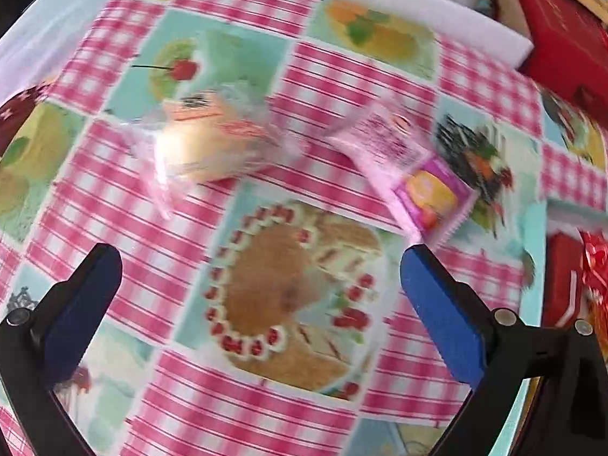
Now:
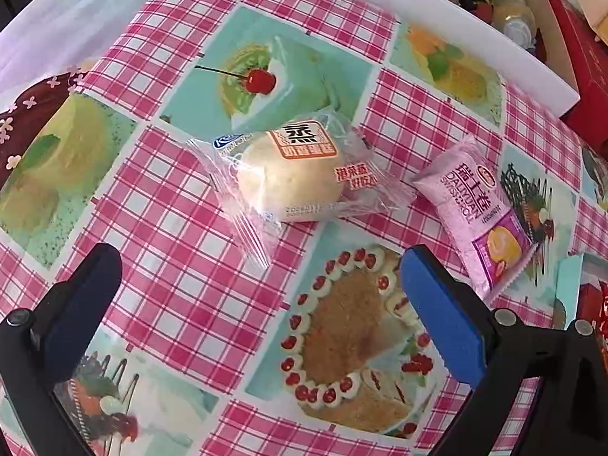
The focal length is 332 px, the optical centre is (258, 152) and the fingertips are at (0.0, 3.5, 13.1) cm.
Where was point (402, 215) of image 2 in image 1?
[317, 170]
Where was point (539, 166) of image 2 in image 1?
[486, 115]
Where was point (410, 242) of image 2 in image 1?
[331, 197]
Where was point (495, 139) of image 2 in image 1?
[427, 92]
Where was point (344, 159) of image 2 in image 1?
[234, 117]
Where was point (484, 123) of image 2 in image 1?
[412, 78]
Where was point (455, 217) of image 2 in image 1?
[371, 166]
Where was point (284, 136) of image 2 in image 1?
[177, 104]
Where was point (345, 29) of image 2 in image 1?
[263, 14]
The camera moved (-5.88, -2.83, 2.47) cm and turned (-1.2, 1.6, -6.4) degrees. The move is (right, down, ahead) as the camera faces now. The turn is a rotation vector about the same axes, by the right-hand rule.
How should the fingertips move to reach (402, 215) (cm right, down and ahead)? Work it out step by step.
Match in image 1: (317, 170)
Lens distortion: too large to triangulate
Depth by eye ~ 20.0 cm
Right of the camera ~ 9.4 cm
Down from the camera ~ 4.1 cm
Offset = (right, down, depth) - fingertips = (9.4, 4.1, 20.0) - (0.0, 3.5, 13.1) = (9.4, 0.6, 6.9) cm
Would the fingertips close on that exact spot? no
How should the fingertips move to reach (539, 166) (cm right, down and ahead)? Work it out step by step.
Match in image 1: (486, 115)
Lens distortion: too large to triangulate
Depth by eye ~ 21.8 cm
Right of the camera ~ 25.2 cm
Down from the camera ~ 1.3 cm
Offset = (right, down, depth) - fingertips = (25.2, 1.3, 21.8) - (0.0, 3.5, 13.1) = (25.2, -2.2, 8.7) cm
Would the fingertips close on that exact spot? no
